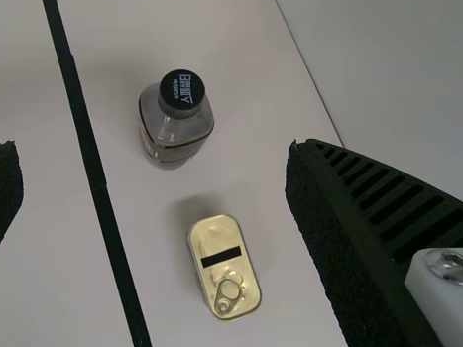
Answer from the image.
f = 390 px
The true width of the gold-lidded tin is 2 in.
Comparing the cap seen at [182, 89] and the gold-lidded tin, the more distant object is the gold-lidded tin.
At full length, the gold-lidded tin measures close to 4 in.
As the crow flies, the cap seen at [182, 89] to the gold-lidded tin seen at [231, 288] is 8 in.
